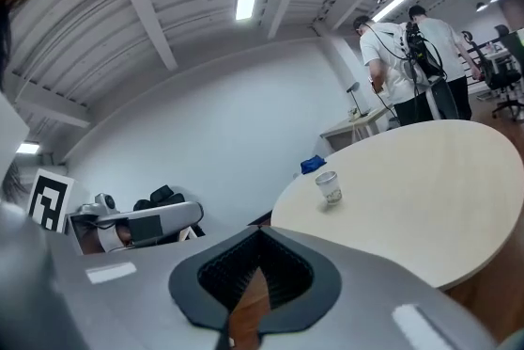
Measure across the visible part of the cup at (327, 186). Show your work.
Actual size ≈ 10.0 cm
Endpoints: (324, 172), (332, 202)
Size in the image = √((332 − 324)² + (202 − 172)²) = 31 px
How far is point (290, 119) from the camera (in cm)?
213.3
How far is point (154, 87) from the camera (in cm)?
167.4
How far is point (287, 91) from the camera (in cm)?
213.4
